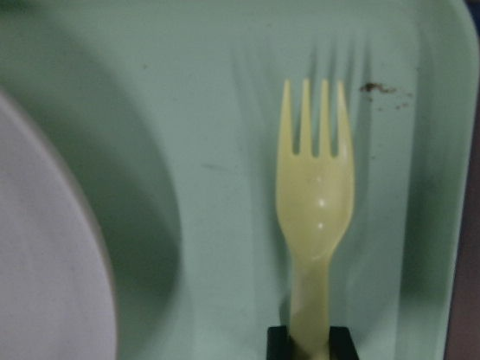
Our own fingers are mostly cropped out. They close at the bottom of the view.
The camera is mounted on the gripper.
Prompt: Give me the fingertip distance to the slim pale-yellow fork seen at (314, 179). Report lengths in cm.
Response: 7

